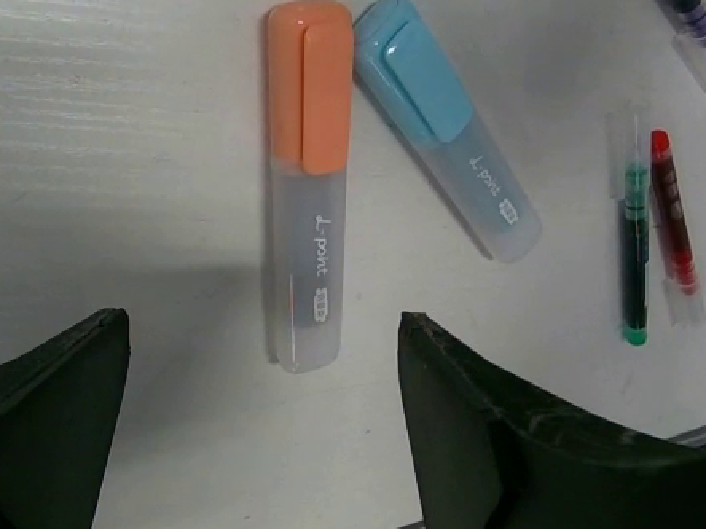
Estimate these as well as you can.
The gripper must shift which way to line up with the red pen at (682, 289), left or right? Right, that's it.
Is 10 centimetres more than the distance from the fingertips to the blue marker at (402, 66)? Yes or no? Yes.
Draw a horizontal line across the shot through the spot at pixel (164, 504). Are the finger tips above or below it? The finger tips appear above the spot at pixel (164, 504) in the shot.
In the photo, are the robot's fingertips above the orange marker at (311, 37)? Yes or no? No.
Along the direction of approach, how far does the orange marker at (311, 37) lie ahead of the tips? Around 6.3 centimetres to go.
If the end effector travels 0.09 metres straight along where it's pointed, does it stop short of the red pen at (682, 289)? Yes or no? Yes.
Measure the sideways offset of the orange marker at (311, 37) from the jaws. 1.2 centimetres right to line up with the orange marker at (311, 37).
